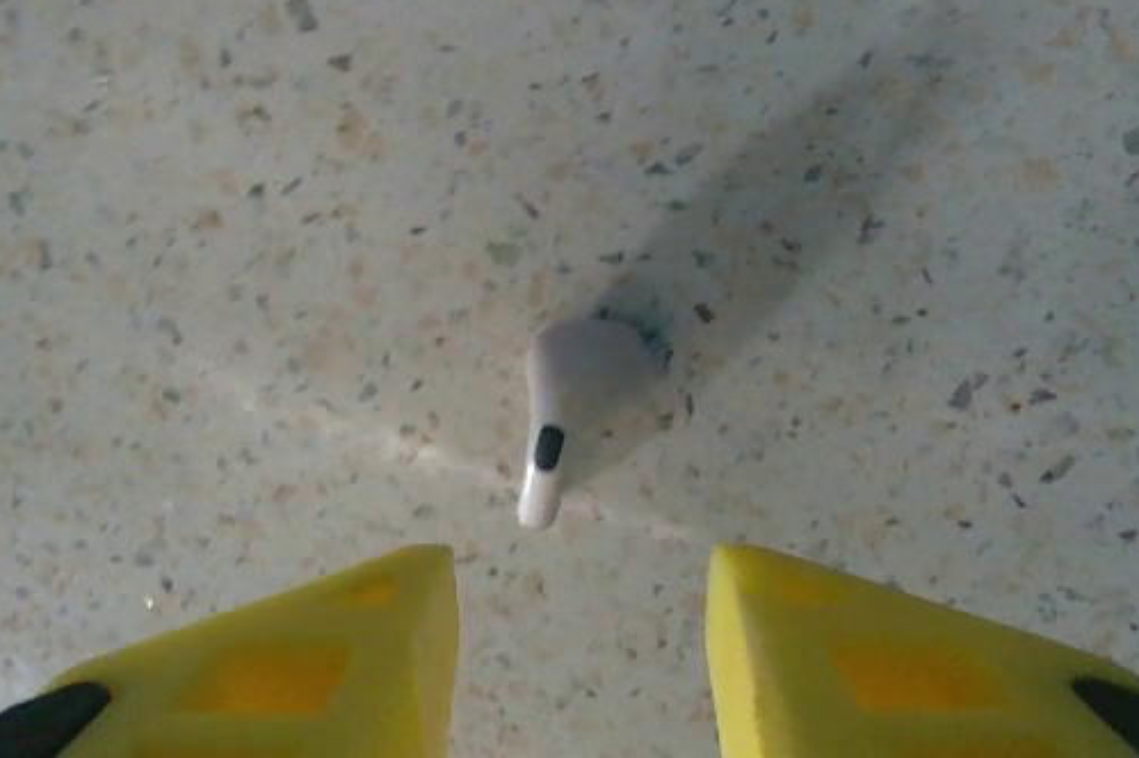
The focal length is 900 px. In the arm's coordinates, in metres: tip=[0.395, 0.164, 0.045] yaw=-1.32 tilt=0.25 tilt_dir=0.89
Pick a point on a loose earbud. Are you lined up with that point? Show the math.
Loose earbud: at (583, 380)
Going straight down, the gripper lands at: (614, 442)
Error right in the image ≈ -0.003 m
Error up in the image ≈ 0.013 m
Image right, in the arm's axes = (cos(yaw), sin(yaw)) = (cos(-1.32), sin(-1.32)) = (0.248, -0.969)
Image up, in the arm's axes = (-sin(yaw), cos(yaw)) = (0.969, 0.248)
Move = error right × image right + error up × image up = -0.003 × (0.248, -0.969) + 0.013 × (0.969, 0.248) = (0.012, 0.006) m
Goal = tip + move = (0.395, 0.164) + (0.012, 0.006) = (0.407, 0.170) m
Length of the move = √(0.012² + 0.006²) = 0.013 m
Lined up (within 0.02 m)? 0.013 < 0.02, so yes
